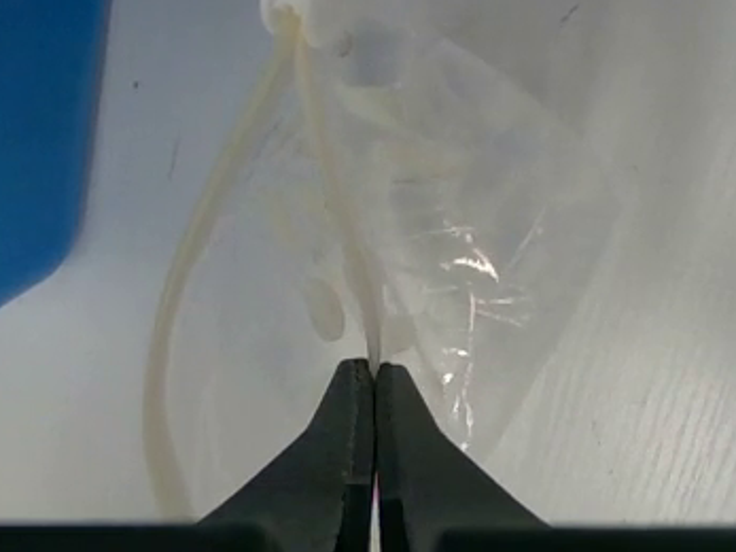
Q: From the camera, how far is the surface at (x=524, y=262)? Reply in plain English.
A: The range from the camera to the surface at (x=524, y=262) is 27.7 cm.
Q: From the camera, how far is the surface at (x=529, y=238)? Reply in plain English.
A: The range from the camera to the surface at (x=529, y=238) is 27.5 cm.
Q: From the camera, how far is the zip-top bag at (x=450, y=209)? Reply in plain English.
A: The range from the camera to the zip-top bag at (x=450, y=209) is 28.1 cm.
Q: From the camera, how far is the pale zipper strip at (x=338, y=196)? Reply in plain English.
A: The range from the camera to the pale zipper strip at (x=338, y=196) is 29.5 cm.
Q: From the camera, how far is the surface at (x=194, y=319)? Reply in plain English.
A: The range from the camera to the surface at (x=194, y=319) is 33.1 cm.
